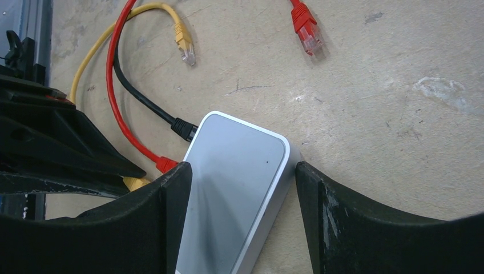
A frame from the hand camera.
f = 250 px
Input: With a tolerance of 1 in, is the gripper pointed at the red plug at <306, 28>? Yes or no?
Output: no
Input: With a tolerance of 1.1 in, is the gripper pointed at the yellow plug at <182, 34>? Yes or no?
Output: no
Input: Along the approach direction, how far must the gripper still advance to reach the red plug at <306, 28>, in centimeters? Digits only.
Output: 8.4
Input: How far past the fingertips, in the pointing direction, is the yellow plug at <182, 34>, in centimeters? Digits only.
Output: 14.2
